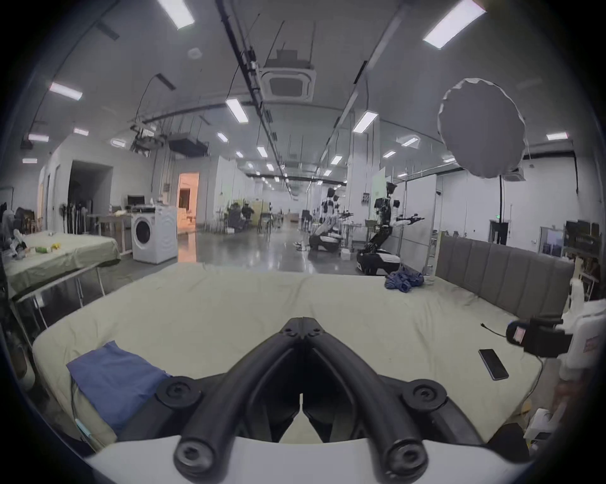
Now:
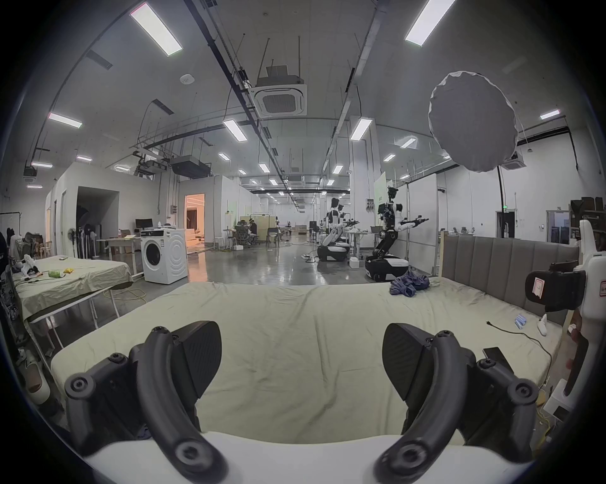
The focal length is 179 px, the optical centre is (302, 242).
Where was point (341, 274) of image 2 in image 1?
[331, 265]
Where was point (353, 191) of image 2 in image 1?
[350, 183]
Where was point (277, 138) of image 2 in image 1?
[278, 123]
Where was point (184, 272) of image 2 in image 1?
[174, 252]
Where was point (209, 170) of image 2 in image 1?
[205, 150]
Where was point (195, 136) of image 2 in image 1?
[195, 114]
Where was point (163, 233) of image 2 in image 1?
[154, 210]
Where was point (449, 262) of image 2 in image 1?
[444, 262]
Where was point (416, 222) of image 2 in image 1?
[411, 220]
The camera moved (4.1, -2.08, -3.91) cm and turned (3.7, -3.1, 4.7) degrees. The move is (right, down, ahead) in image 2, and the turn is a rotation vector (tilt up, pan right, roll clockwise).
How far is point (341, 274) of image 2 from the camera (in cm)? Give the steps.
Same point in image 1: (331, 265)
Lens distortion: small
With the camera's turn undone = (331, 265) rotated by (-3.7, 3.1, -4.7) degrees = (344, 274)
Disparity in x = 344 - 341 = 3 px, too small to triangulate
Depth by eye ≈ 317.0 cm
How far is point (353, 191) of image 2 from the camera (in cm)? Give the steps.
Same point in image 1: (350, 183)
Lens distortion: small
With the camera's turn undone = (350, 183) rotated by (-3.7, 3.1, -4.7) degrees = (355, 191)
Disparity in x = 355 - 353 = 2 px, too small to triangulate
Depth by eye ≈ 630.3 cm
